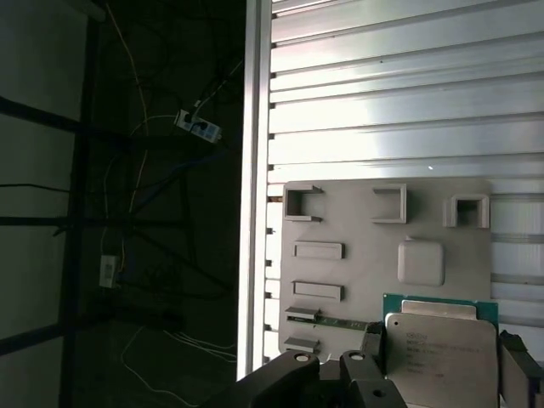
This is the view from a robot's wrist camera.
### depth of the narrow green memory stick at (331, 321)
A: 58 cm B: 19 cm C: 33 cm
C: 33 cm

### Measure how far the cpu at (442, 358) and the narrow green memory stick at (331, 321) are from each other.
A: 20 cm B: 11 cm
A: 20 cm

### Along the viewing direction, how far away is point (162, 137)?
A: 150 cm B: 75 cm C: 37 cm
A: 150 cm

### is point (128, 257) more distant from the lens than the cpu at (442, 358)
A: Yes B: No
A: Yes

### Compare point (72, 105) with point (273, 55): which one is closer to the camera?
A: point (72, 105) B: point (273, 55)
B: point (273, 55)

### Find the real distance, not the image one, between point (26, 393) and point (273, 55).
A: 353 cm B: 90 cm C: 178 cm D: 45 cm
C: 178 cm

